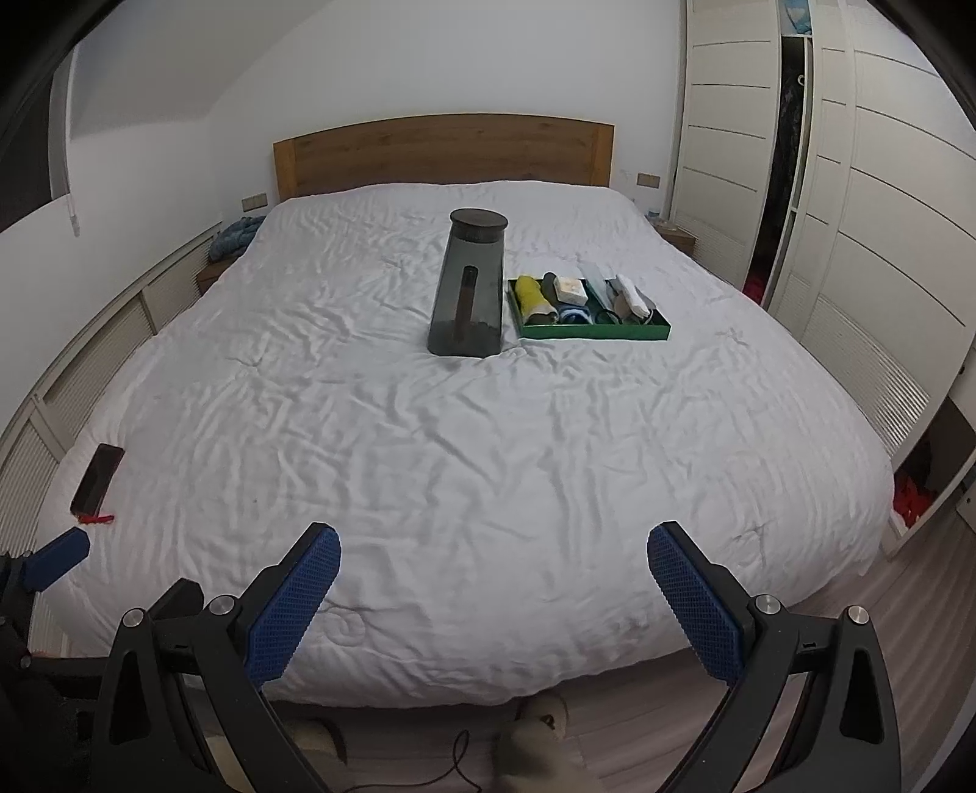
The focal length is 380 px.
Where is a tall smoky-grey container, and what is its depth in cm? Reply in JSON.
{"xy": [465, 323], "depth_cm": 64.5}
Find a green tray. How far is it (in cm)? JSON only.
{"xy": [659, 329], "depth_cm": 75.2}
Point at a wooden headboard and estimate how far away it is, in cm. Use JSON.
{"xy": [465, 147], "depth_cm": 152.0}
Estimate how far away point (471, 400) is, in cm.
61.0
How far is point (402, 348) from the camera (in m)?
0.720
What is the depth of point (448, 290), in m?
0.628
